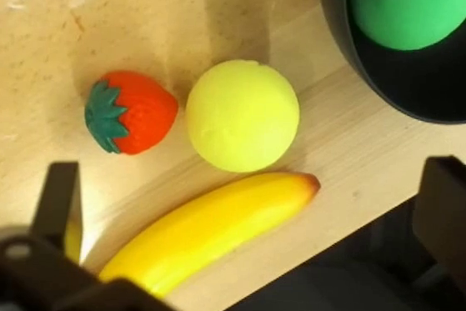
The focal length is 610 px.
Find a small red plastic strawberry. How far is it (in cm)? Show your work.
Position in the image: (131, 110)
Endpoints: (97, 81), (158, 142)
Apparent size = sqrt((158 - 97)^2 + (142 - 81)^2) = 86 px
Actual size ≈ 4.3 cm
Distance from the camera = focal length * actual size / apparent size = 610 * 4.3 / 86 = 30.5 cm
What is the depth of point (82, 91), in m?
0.328
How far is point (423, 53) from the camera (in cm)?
35.9
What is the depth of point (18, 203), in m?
0.349
